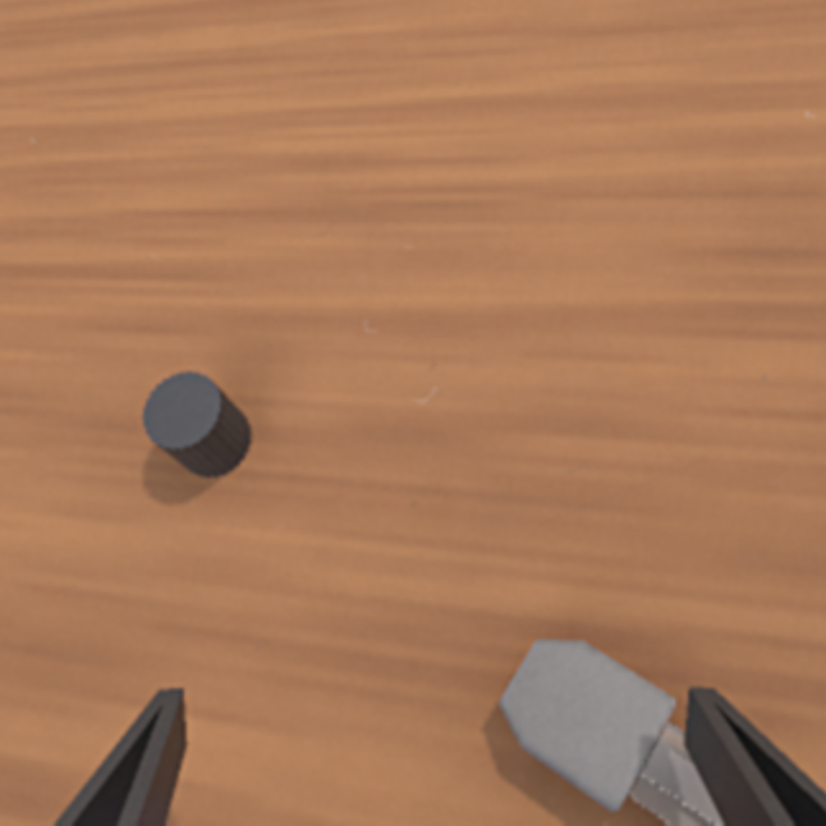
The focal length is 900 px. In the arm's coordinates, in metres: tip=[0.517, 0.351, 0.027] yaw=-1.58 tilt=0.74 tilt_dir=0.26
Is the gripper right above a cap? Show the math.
Cap: at (198, 425)
Spot straight below the gripper: (469, 733)
Gap right in the picture ≈ -0.043 m
Gap up in the picture ≈ 0.052 m
Picture right, in the arm's axes = (cos(yaw), sin(yaw)) = (cos(-1.58), sin(-1.58)) = (-0.009, -1.000)
Picture up, in the arm's axes = (-sin(yaw), cos(yaw)) = (1.000, -0.009)
Move = gap right × picture right + gap up × picture up = -0.043 × (-0.009, -1.000) + 0.052 × (1.000, -0.009) = (0.052, 0.043) m
Target = tip + move = (0.517, 0.351) + (0.052, 0.043) = (0.569, 0.394) m
Length of the move = √(0.052² + 0.043²) = 0.067 m
Lined up (within 0.02 m)? 0.067 ≥ 0.02, so no
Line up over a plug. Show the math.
Plug: at (604, 732)
Spot straight below the gripper: (469, 733)
Gap right in the picture ≈ 0.021 m
Gap up in the picture ≈ -0.001 m
Picture right, in the arm's axes = (cos(yaw), sin(yaw)) = (cos(-1.58), sin(-1.58)) = (-0.009, -1.000)
Picture up, in the arm's axes = (-sin(yaw), cos(yaw)) = (1.000, -0.009)
Move = gap right × picture right + gap up × picture up = 0.021 × (-0.009, -1.000) + (-0.001) × (1.000, -0.009) = (-0.001, -0.021) m
Target = tip + move = (0.517, 0.351) + (-0.001, -0.021) = (0.516, 0.330) m
Length of the move = √((-0.001)² + (-0.021)²) = 0.021 m
Lined up before moving (within 0.02 m)? 0.021 ≥ 0.02, so no
